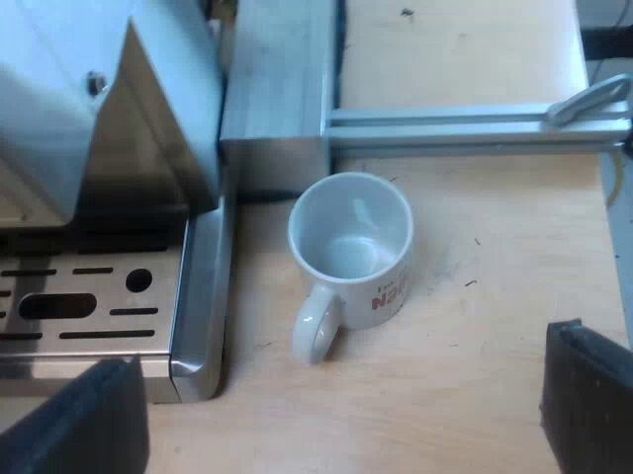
range the drip tray at pixel x=198, y=296 to the empty white mug at pixel x=351, y=242 = 12.2 centimeters
the empty white mug - width = 7.2 centimeters
depth at the empty white mug = 46.2 centimeters
the drip tray depth (from camera) = 42.0 centimeters
